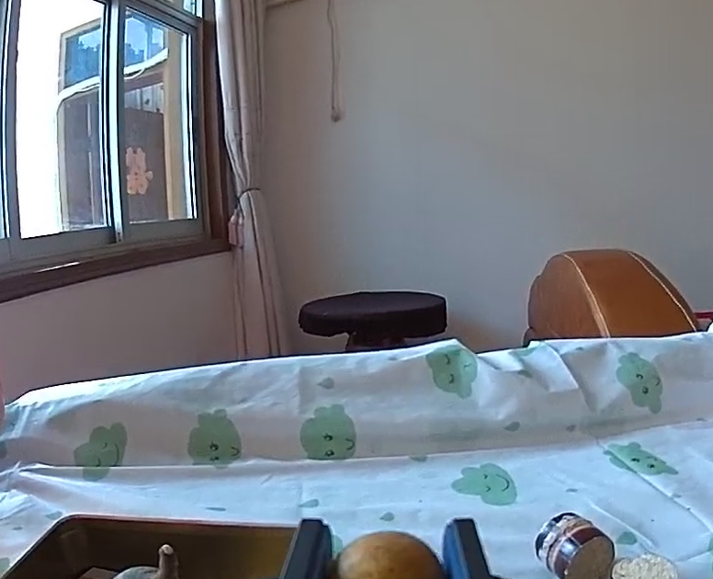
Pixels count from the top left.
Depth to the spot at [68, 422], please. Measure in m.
Its depth is about 0.425 meters.
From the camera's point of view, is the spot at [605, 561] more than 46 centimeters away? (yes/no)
no
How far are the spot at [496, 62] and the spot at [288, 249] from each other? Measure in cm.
They're about 132.9 centimeters apart.
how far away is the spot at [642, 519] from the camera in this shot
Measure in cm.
Roughly 29.1 centimeters from the viewpoint.
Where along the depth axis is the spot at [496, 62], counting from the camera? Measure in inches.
It's roughly 95.5 inches from the lens.
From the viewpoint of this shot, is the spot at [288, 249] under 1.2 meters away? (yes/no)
no
